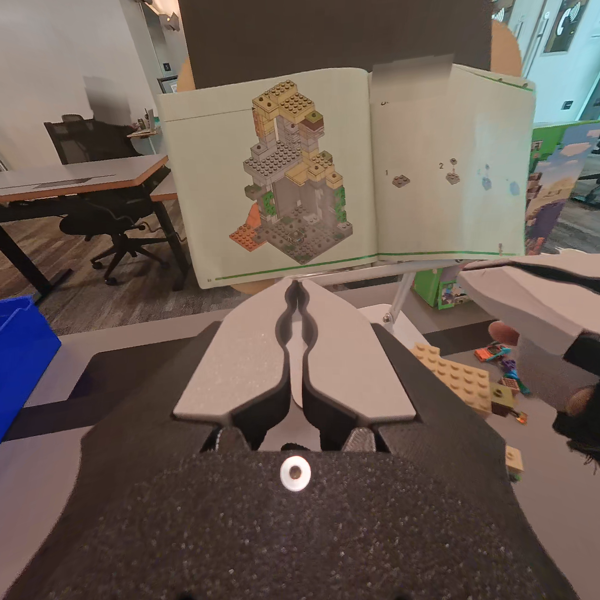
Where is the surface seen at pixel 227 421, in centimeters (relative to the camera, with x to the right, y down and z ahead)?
(-1.8, 3.0, 6.2)

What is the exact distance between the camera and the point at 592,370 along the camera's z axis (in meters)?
0.087

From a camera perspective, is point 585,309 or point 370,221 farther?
point 370,221

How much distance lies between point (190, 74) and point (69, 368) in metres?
0.465

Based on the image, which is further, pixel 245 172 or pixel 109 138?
pixel 109 138

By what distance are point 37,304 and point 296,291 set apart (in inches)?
98.91

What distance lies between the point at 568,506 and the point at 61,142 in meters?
2.855

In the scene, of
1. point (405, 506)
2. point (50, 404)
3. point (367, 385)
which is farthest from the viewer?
point (50, 404)

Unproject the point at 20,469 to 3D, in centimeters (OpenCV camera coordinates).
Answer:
(-33.5, 20.3, 30.1)

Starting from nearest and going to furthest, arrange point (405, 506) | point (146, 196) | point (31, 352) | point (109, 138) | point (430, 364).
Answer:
point (405, 506), point (430, 364), point (31, 352), point (146, 196), point (109, 138)

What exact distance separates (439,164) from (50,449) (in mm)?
551

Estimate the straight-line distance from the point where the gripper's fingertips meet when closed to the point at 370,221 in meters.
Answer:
0.153

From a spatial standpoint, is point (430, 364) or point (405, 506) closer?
point (405, 506)

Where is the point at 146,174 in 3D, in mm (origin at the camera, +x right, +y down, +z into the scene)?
(-843, -688, 1385)

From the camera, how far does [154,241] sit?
2143 millimetres

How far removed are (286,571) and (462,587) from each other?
0.026 meters

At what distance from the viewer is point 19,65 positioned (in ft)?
9.600

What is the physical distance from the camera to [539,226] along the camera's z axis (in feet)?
1.327

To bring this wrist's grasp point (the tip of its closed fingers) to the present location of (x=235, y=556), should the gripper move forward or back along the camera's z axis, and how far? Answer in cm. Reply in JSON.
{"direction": "back", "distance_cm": 10.4}

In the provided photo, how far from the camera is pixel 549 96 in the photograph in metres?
4.042

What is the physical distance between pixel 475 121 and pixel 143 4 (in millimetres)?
5069

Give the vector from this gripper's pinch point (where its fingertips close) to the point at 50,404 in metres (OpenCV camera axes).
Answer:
(-0.361, 0.161, 0.222)

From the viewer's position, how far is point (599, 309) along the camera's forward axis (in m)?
0.091

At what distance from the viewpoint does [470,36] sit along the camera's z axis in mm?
240

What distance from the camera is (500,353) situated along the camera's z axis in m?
0.357

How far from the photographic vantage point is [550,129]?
1.055 feet

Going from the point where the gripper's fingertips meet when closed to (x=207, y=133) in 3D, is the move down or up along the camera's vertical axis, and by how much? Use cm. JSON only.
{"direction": "up", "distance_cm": 14.3}
